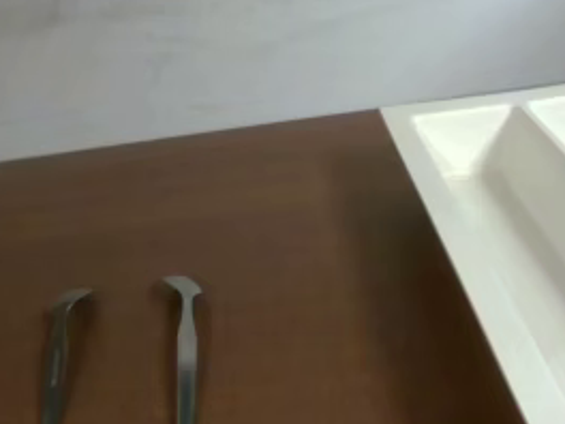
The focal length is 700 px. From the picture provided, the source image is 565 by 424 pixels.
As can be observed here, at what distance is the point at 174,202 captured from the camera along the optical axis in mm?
518

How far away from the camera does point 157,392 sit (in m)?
0.347

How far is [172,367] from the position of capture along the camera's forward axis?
1.187ft

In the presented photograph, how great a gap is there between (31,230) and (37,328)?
0.122 m

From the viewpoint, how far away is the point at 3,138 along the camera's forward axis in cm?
61.3

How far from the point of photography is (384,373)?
0.343 meters

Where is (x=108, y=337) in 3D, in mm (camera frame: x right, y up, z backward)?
(-99, -71, -388)

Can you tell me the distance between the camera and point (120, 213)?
0.511m

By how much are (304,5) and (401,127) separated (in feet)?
0.545

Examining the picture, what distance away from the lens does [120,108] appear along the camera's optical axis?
0.608 meters

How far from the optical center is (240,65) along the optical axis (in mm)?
598

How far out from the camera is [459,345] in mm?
354

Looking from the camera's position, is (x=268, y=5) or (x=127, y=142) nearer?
(x=268, y=5)

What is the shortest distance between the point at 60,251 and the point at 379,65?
0.313 m

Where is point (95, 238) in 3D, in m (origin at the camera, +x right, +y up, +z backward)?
(-0.132, -0.019, -0.484)

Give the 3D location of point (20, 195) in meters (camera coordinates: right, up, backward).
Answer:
(-0.214, 0.013, -0.557)

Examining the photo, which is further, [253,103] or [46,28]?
[253,103]

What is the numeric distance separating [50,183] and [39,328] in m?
0.197

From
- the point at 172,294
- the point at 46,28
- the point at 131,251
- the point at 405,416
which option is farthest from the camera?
the point at 46,28

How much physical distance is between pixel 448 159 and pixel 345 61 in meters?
0.158

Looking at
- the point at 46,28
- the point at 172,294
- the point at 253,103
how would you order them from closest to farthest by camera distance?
the point at 172,294 < the point at 46,28 < the point at 253,103

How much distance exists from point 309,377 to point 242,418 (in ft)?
0.131

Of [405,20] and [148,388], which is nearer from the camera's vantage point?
[148,388]
